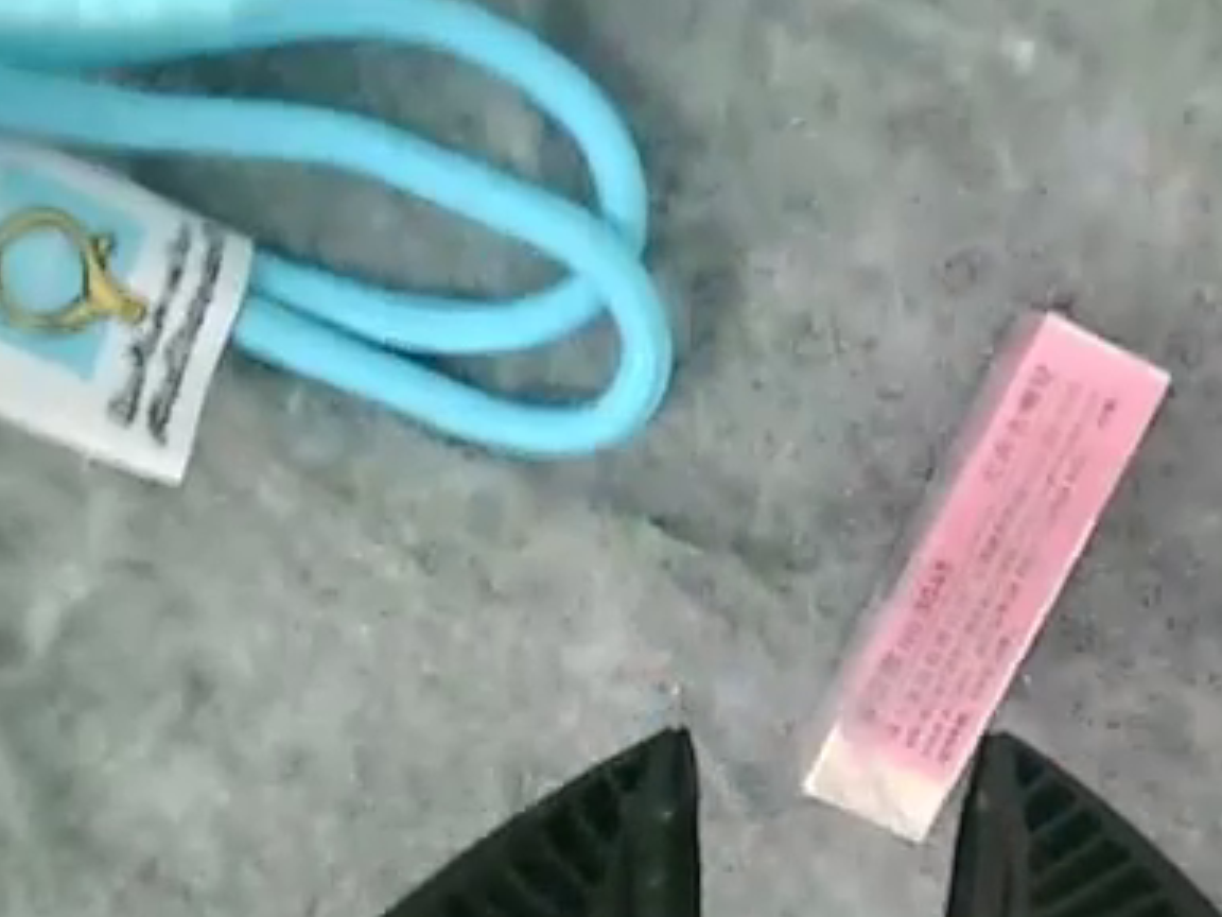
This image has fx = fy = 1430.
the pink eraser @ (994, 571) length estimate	59 millimetres
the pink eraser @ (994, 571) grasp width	17 millimetres
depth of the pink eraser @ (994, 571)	159 millimetres
